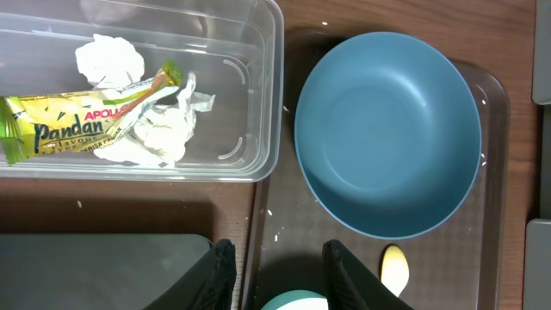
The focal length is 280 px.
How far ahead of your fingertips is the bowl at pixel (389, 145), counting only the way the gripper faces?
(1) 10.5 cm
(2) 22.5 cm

(2) 22.5 cm

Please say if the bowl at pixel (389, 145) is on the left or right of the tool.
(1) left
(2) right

(2) right

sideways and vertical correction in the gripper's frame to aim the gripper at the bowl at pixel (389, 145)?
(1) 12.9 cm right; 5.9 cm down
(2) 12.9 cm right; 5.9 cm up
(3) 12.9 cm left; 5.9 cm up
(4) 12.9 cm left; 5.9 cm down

(1) 12.9 cm right; 5.9 cm down

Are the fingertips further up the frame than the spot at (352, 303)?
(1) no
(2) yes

(2) yes

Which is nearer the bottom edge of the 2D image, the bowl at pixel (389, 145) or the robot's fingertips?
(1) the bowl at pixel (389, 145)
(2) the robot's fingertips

(2) the robot's fingertips

